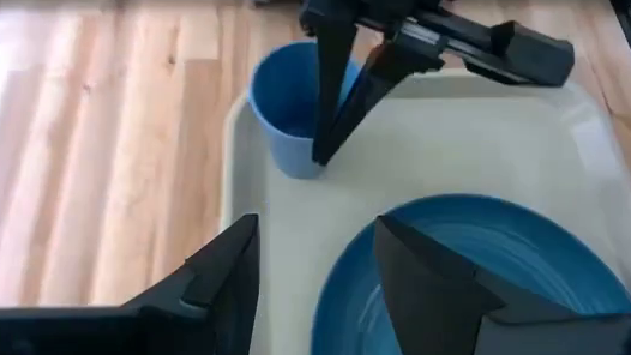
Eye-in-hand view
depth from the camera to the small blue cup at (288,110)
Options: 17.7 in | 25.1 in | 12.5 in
12.5 in
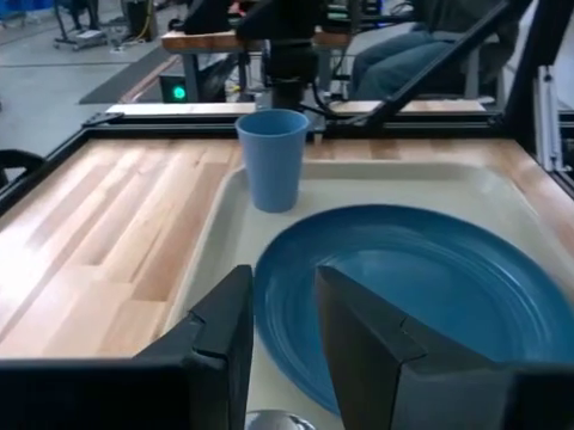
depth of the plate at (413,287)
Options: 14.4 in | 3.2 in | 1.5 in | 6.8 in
14.4 in
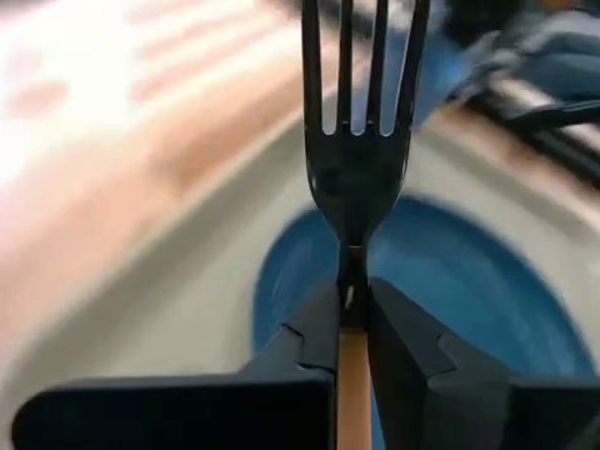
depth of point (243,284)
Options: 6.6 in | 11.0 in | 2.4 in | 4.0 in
11.0 in
